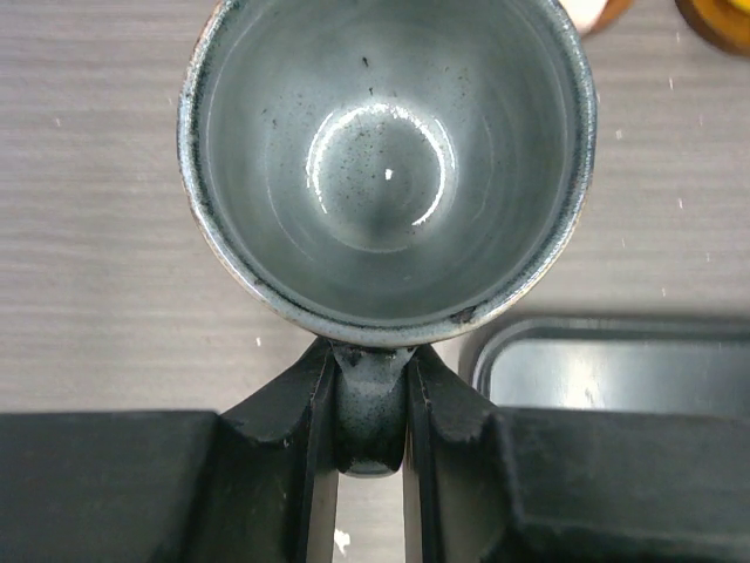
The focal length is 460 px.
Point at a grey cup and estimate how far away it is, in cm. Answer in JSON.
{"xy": [387, 155], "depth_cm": 13.4}
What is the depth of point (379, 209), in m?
0.134
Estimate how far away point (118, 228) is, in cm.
27.6
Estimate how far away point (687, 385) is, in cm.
26.6
